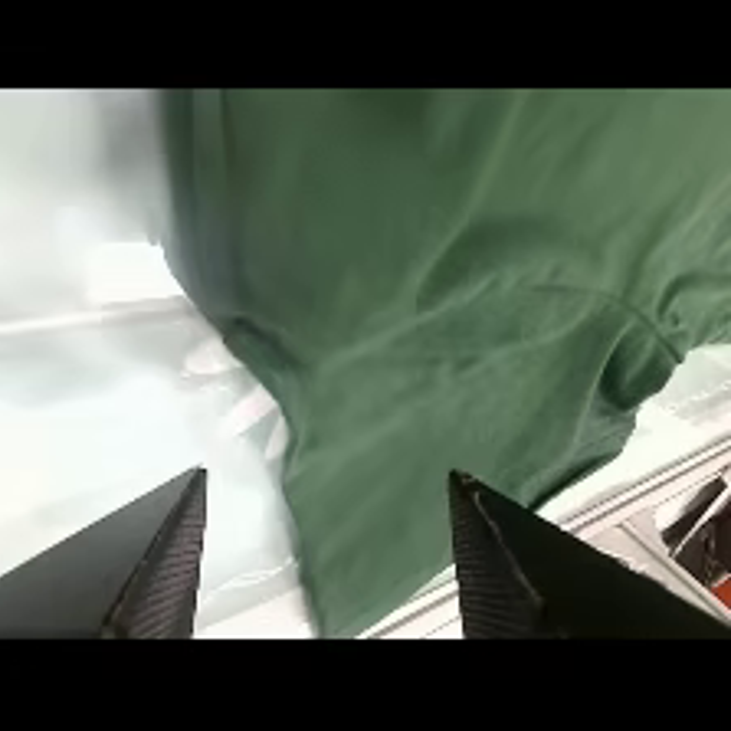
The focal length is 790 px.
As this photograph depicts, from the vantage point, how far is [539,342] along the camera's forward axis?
0.272 metres

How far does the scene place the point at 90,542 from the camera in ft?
0.273

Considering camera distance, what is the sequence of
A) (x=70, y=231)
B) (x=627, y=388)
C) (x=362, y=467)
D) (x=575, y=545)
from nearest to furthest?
(x=575, y=545), (x=70, y=231), (x=362, y=467), (x=627, y=388)

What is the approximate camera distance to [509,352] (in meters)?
0.262

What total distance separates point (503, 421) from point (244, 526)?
0.113 meters

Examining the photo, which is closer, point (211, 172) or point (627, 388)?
point (211, 172)

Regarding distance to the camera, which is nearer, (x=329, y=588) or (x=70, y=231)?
(x=70, y=231)

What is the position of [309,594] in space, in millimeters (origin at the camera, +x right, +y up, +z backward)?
(-20, -84, -286)

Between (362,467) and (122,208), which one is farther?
(362,467)

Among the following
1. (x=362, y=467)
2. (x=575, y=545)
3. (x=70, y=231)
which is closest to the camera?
(x=575, y=545)

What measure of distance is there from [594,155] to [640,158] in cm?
2.6

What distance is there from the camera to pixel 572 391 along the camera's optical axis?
0.314 metres

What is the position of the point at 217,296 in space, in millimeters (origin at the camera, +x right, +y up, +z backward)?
(-31, 15, -166)

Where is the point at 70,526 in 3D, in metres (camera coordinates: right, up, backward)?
(-0.069, -0.038, -0.182)

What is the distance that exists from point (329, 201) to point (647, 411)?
285 millimetres

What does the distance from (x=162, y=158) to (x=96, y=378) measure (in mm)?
48

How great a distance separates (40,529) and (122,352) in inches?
1.95

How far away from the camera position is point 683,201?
0.274 meters

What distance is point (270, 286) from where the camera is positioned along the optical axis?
0.562 feet

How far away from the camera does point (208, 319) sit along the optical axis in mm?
169

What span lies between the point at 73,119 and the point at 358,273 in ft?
0.248

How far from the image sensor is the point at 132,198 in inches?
5.47

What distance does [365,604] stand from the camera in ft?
1.049
